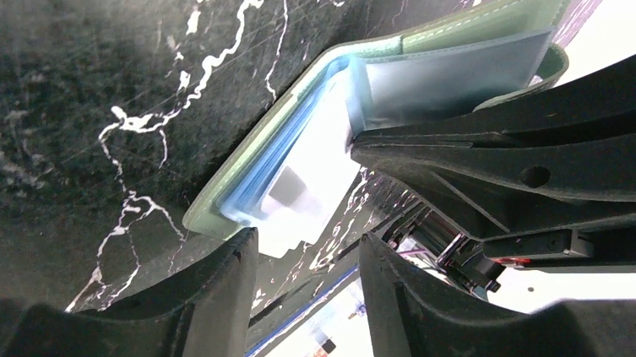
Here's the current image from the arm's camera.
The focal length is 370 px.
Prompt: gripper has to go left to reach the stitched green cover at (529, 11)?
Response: no

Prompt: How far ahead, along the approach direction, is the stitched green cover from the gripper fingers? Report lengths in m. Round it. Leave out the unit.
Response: 0.04

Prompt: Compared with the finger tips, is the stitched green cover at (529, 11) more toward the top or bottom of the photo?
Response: top

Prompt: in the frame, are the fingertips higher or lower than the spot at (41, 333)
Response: higher

